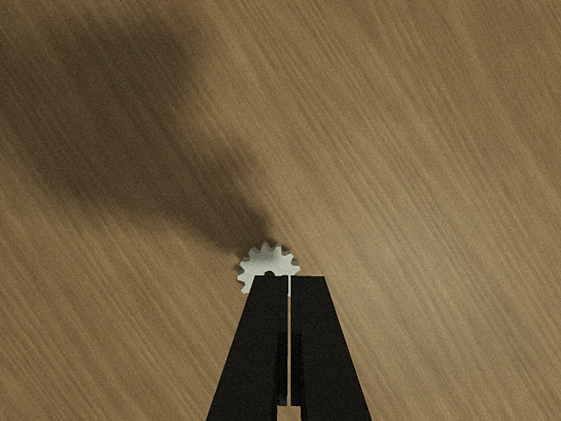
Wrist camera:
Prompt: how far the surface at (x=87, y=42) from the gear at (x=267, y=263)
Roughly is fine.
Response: Estimated: 16 cm.

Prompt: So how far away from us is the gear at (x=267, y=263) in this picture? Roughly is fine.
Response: Maybe 16 cm.

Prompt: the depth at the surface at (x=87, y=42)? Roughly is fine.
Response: 16 cm.

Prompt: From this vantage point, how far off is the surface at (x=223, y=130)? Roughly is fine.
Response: Roughly 16 cm from the viewpoint.

